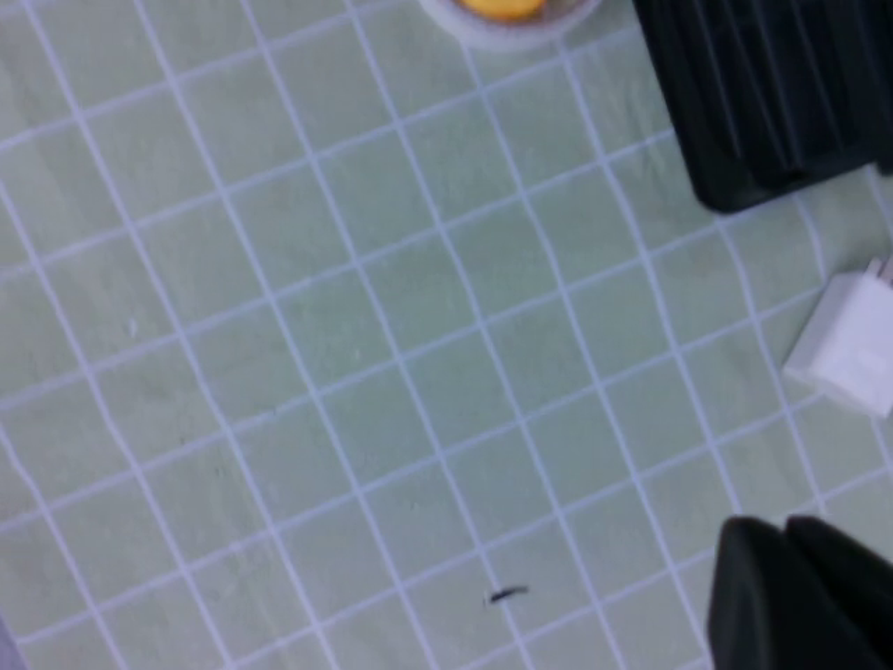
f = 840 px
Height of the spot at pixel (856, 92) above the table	4.3 centimeters.
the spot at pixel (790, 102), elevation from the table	3.7 centimeters.
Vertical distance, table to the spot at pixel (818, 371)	2.5 centimeters.
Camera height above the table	36.4 centimeters.
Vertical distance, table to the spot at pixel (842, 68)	4.1 centimeters.
